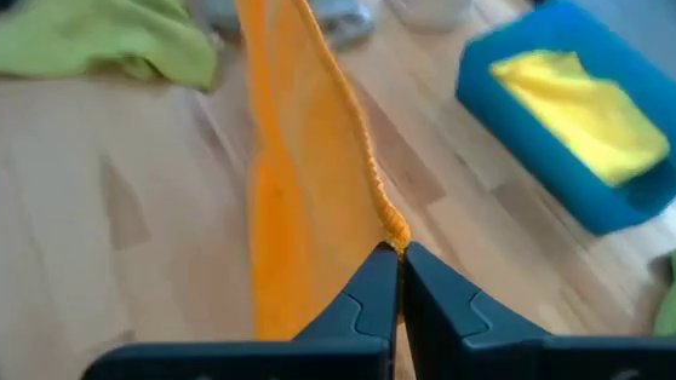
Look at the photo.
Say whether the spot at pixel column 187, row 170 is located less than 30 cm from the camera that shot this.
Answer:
nope
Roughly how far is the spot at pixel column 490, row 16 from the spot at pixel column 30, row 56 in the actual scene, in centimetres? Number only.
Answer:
58.3
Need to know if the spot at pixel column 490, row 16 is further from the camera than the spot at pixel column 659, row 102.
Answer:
yep
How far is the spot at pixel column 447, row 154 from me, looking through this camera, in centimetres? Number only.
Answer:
43.4
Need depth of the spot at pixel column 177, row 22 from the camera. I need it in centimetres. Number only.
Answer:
47.2
